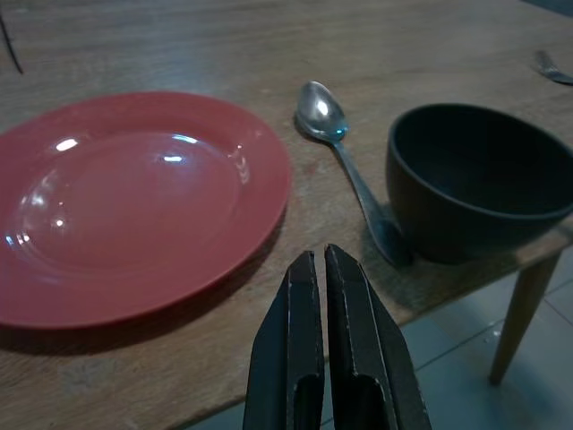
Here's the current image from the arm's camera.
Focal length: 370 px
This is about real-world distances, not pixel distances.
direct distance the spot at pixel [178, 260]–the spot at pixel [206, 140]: 0.113 m.
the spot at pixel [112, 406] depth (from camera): 0.155 m.
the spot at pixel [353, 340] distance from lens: 0.071 m.
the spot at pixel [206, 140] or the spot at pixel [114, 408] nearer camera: The spot at pixel [114, 408].
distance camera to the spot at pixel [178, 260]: 0.199 m.
